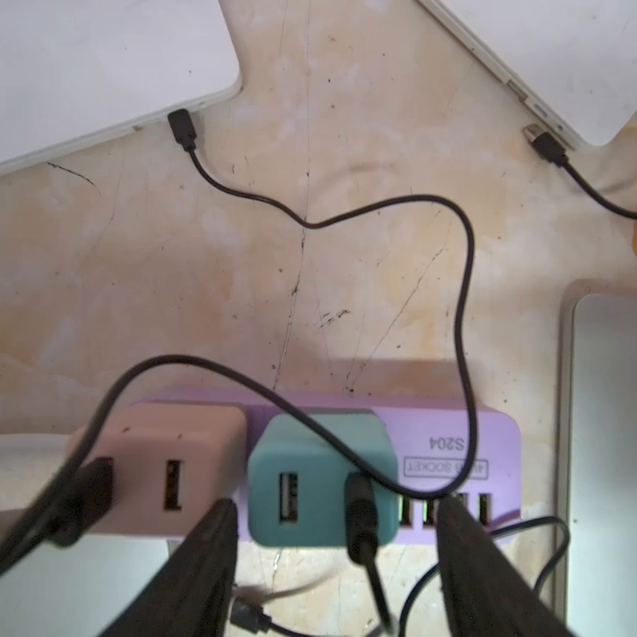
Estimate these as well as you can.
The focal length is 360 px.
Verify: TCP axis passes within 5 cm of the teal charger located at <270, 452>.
yep
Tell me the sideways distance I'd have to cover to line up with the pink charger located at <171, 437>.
4.2 cm left
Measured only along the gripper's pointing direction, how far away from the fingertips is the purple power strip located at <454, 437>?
4.3 cm
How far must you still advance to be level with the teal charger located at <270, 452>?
0.6 cm
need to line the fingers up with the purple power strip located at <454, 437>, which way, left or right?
right
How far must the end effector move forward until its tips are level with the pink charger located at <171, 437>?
0.7 cm
